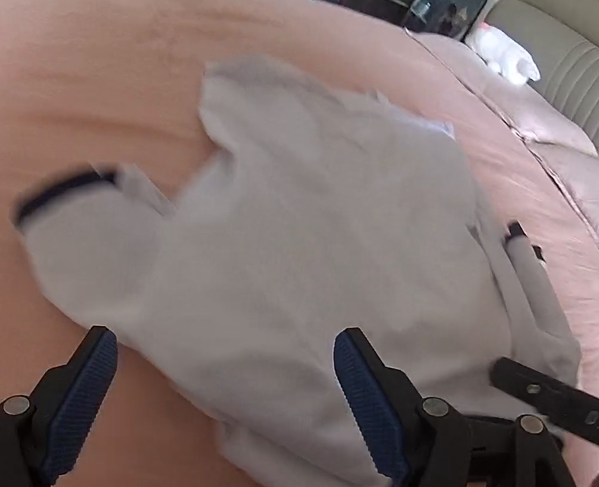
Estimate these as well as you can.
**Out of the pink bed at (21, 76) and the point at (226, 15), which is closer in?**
In this photo, of the pink bed at (21, 76) and the point at (226, 15), the one closer to the camera is the pink bed at (21, 76).

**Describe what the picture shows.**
A pale grey garment with dark trim lies spread out on a pink-orange bed, with black gripper fingers in the foreground and a small white object near a padded headboard in the background.

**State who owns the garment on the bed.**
I can't tell who owns the garment from the photo.

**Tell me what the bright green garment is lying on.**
The garment is pale grey or off-white, not bright green, and it is lying on a pink-orange bed.

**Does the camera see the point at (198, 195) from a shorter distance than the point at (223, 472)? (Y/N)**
N

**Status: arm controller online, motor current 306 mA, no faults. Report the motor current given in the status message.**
The motor current is 306 mA.

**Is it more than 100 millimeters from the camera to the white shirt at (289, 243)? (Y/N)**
Y

